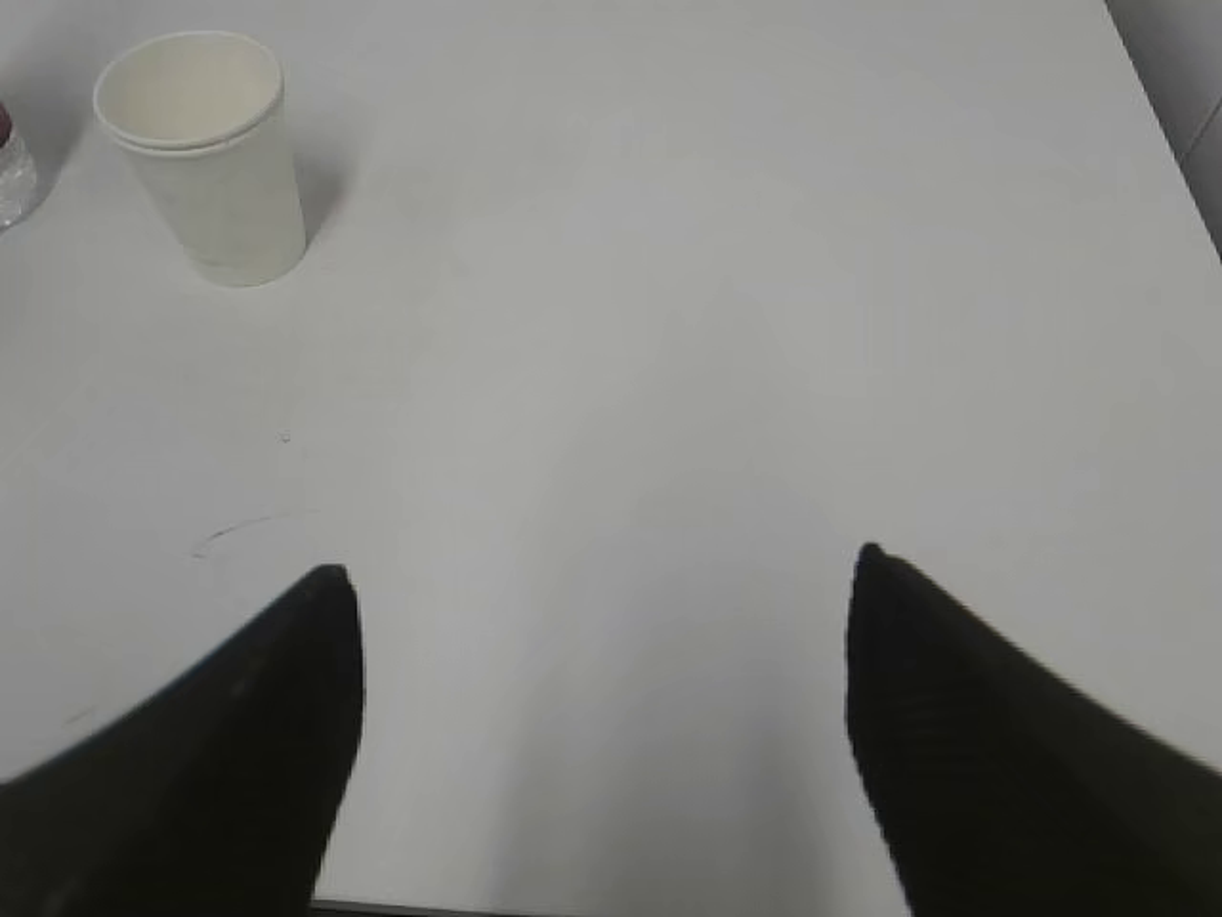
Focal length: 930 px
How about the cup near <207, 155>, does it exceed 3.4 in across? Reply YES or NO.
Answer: NO.
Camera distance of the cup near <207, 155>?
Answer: Approx. 0.369 m.
